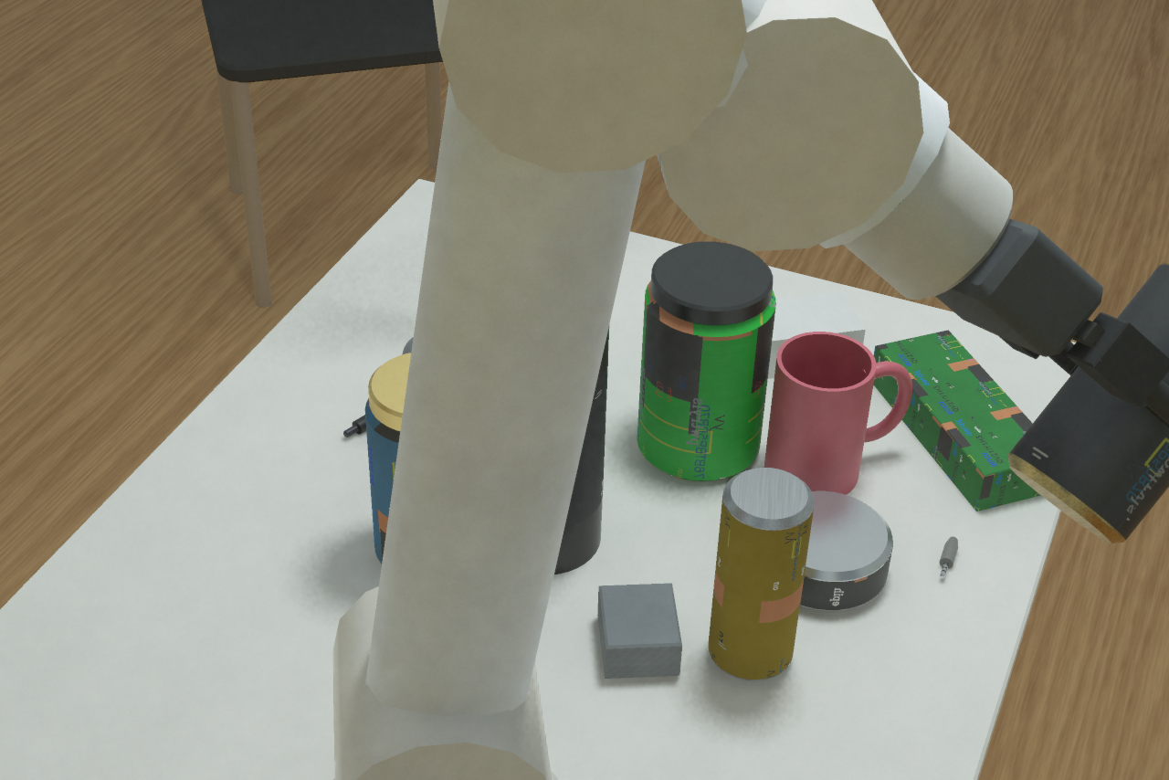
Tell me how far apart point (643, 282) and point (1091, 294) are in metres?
0.688

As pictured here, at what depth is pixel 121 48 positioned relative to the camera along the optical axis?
3711mm

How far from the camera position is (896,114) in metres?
0.684

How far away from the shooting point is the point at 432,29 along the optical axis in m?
2.809

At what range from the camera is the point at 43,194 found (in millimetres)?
3248

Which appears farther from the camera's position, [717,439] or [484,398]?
[717,439]

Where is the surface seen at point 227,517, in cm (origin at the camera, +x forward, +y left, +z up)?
(117.3, 24.1, -8.6)

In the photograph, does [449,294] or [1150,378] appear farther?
[1150,378]

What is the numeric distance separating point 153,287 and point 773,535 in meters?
2.221

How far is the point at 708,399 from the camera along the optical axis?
116.1 centimetres

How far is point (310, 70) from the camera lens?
107.34 inches

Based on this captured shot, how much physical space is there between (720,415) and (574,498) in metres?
0.130

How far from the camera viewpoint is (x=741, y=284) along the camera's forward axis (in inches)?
44.93

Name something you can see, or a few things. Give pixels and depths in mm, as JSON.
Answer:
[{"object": "block", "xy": [639, 630], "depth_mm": 1059}, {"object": "mug", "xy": [826, 417], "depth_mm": 1153}]

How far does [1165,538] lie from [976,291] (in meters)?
1.985

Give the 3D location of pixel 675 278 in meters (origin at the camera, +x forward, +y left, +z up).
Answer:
(1.145, -0.060, 0.074)

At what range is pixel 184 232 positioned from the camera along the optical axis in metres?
3.158

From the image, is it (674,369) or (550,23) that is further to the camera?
(674,369)
